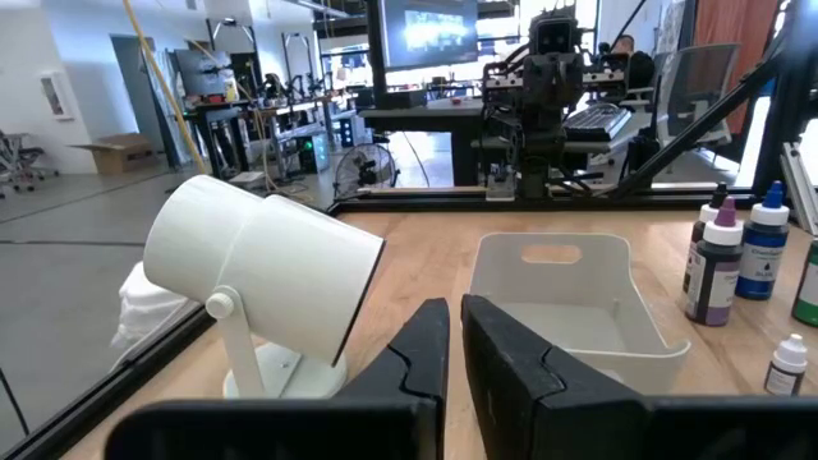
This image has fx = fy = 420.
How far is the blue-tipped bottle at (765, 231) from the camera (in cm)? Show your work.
Actual span ≈ 11.4 cm
Edge pixels: (757, 299), (772, 186)
Apparent span = √((772 − 757)² + (299 − 186)²) = 114 px
Distance from the camera = focal length × actual span / apparent span = 420 × 11.4 / 114 = 42.0 cm
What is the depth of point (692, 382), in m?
0.33
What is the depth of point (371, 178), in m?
3.53
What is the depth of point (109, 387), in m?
0.35
